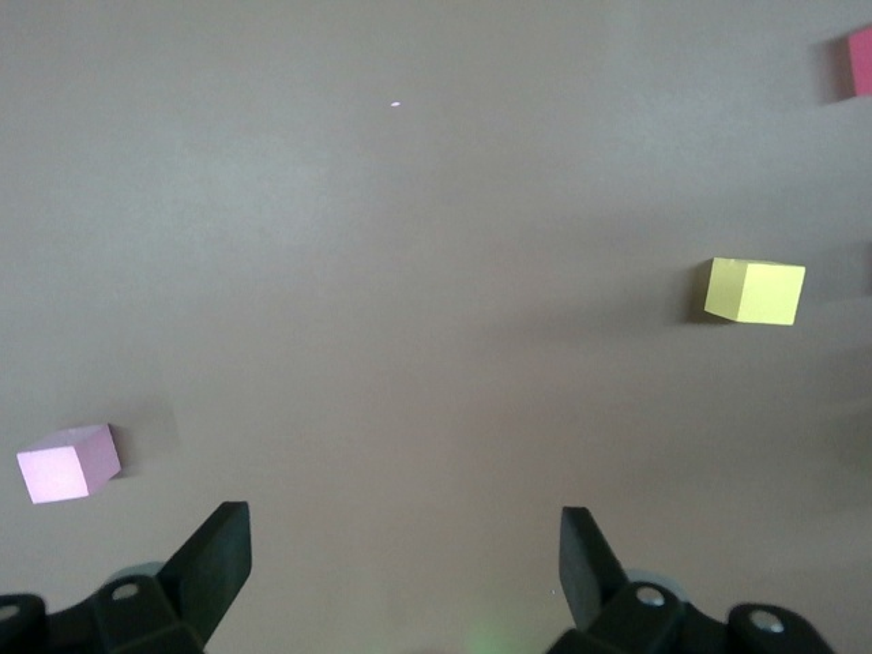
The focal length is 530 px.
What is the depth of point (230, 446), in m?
0.622
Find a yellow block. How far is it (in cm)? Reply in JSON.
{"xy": [750, 292], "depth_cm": 52.4}
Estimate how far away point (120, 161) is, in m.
0.546
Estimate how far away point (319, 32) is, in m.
0.521
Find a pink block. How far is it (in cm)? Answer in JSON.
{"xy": [71, 463], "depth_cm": 57.2}
